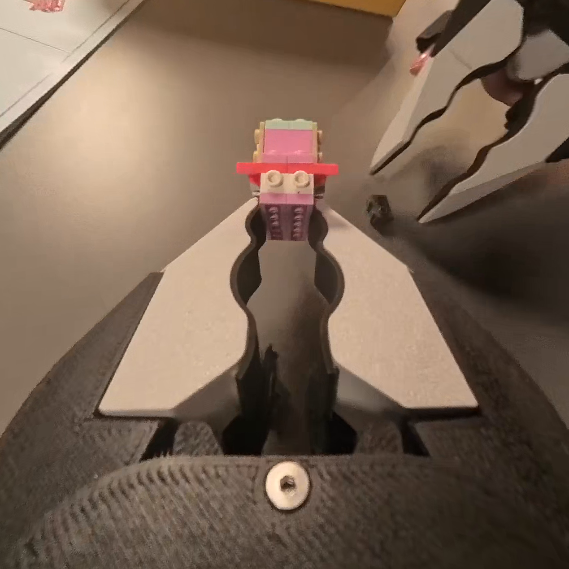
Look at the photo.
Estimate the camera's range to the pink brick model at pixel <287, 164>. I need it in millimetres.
About 107 mm

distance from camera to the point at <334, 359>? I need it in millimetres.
About 75 mm

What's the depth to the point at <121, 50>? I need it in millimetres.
About 220 mm

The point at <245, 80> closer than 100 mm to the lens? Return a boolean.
False

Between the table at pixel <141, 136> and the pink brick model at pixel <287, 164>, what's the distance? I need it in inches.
About 5.2 in

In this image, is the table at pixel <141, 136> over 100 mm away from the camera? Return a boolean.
True

